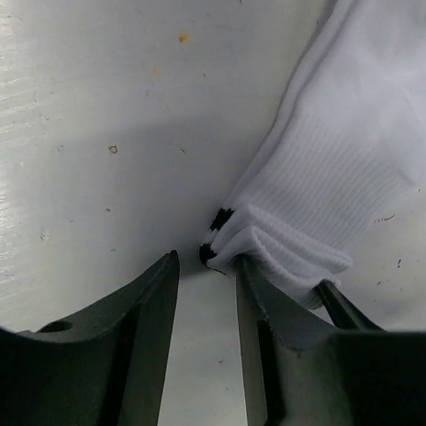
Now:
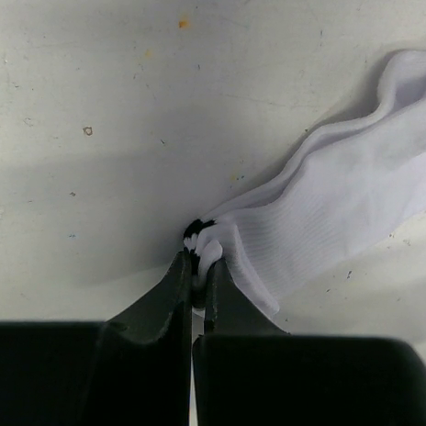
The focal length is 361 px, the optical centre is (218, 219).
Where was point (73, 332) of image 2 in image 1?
on the gripper
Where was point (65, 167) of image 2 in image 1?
[98, 185]
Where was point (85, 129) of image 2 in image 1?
[111, 149]
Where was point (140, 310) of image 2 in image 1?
on the gripper
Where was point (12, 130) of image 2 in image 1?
[48, 158]
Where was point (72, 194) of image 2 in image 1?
[108, 210]
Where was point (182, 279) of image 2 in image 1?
on the gripper
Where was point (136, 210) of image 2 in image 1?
[168, 219]
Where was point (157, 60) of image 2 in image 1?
[164, 75]
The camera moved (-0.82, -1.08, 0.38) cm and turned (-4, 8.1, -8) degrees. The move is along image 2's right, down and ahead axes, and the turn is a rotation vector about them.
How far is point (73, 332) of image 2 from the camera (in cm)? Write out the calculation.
In image 1: it moves with the camera, so can't triangulate
Depth by eye: about 3.4 cm
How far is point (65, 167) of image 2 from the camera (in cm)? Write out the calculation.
In image 1: (98, 185)
Lens distortion: small
With the camera's turn undone = (98, 185) rotated by (4, -8.1, 8) degrees = (45, 135)
Disparity in y = 135 - 167 = -32 px
Pixels from centre = 135 - 219 = -84 px
Depth = (focal length * move down - pixels from centre * move ahead) / disparity = (361 * (-1.08) - (-84) * 0.38) / (-32) = (-389.88 - (-31.92)) / (-32) = -357.96 / (-32) = 11.2 cm
